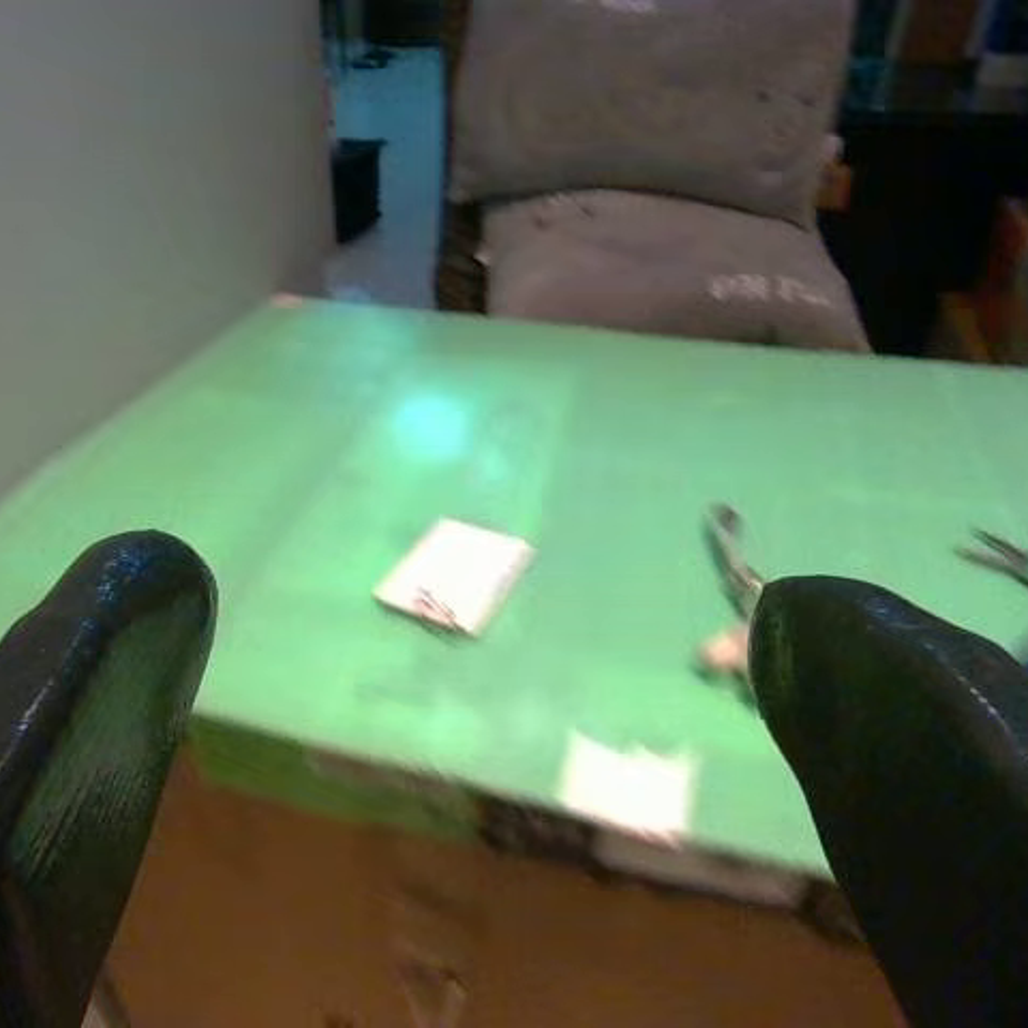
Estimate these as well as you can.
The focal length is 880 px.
How long is the white tag at (x=641, y=791)?

4.7 centimeters.

Checking: how far is the white tag at (x=641, y=791) from my camera right now?

32.8 centimeters.

